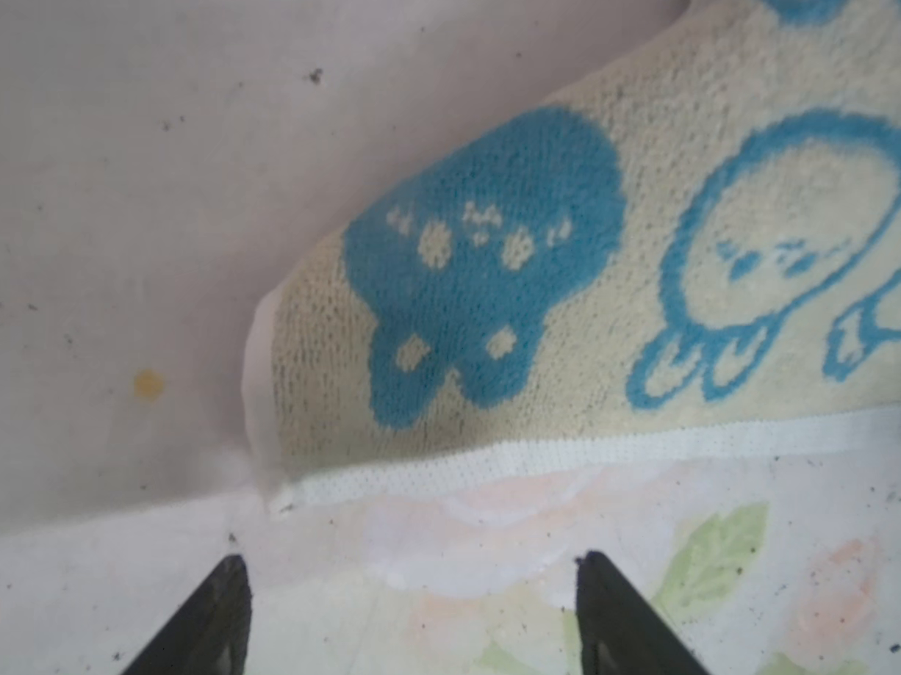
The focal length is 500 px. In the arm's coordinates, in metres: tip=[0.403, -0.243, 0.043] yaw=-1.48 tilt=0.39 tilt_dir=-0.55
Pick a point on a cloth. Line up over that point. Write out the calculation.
Cloth: at (739, 251)
Spot straight below the gripper: (383, 504)
Offset right in the picture ≈ 0.065 m
Offset up in the picture ≈ 0.059 m
Picture right, in the arm's axes = (cos(yaw), sin(yaw)) = (cos(-1.48), sin(-1.48)) = (0.091, -0.996)
Picture up, in the arm's axes = (-sin(yaw), cos(yaw)) = (0.996, 0.091)
Move = offset right * picture right + offset up * picture up = 0.065 * (0.091, -0.996) + 0.059 * (0.996, 0.091) = (0.065, -0.059) m
New position = tip + move = (0.403, -0.243) + (0.065, -0.059) = (0.468, -0.302) m
Distance to move = sqrt(0.065^2 + (-0.059)^2) = 0.088 m
Already lined up (within 0.02 m)? 0.088 >= 0.02, so no
